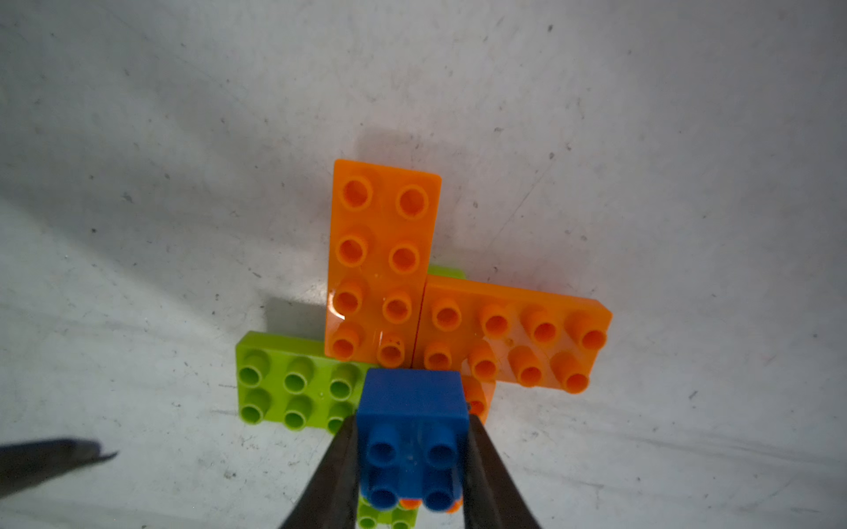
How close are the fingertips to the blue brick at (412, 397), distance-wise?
1.7 centimetres.
